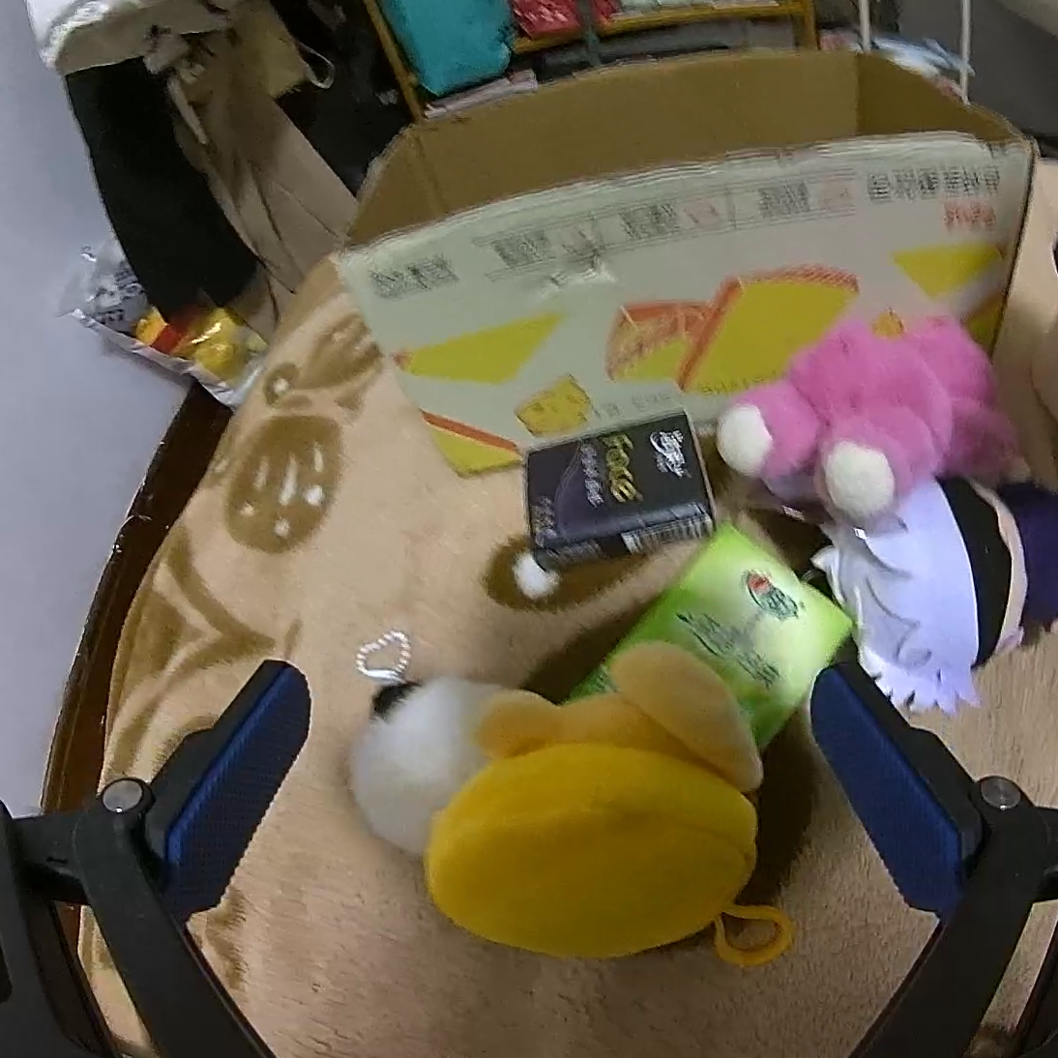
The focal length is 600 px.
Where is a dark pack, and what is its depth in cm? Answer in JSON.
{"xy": [619, 493], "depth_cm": 20.5}
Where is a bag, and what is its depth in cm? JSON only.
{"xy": [184, 329], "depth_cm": 83.7}
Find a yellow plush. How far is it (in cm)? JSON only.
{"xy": [600, 841], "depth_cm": 10.1}
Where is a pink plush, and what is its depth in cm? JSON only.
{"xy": [870, 406], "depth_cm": 15.0}
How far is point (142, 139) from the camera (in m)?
0.59
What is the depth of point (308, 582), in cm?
26.2
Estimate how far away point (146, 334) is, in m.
0.80
